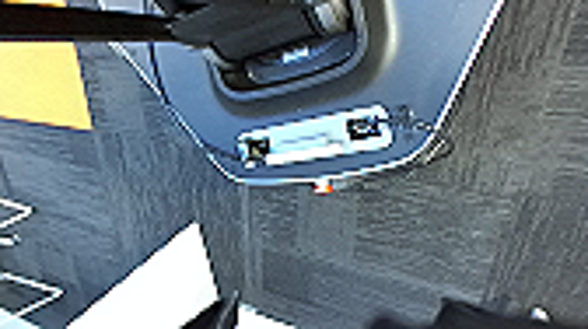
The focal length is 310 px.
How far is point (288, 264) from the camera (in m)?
0.88
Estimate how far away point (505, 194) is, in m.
0.61
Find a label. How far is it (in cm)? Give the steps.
Location: (309, 141)
Endpoints: (238, 150), (390, 125)
Size in pixels = sqrt((390 - 238)**2 + (150 - 125)**2) = 154 px
Physical size ~ 21.9 cm
Distance = focal length * physical size / size in pixels = 310 * 21.9 / 154 = 44.1 cm
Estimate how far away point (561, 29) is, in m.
0.49
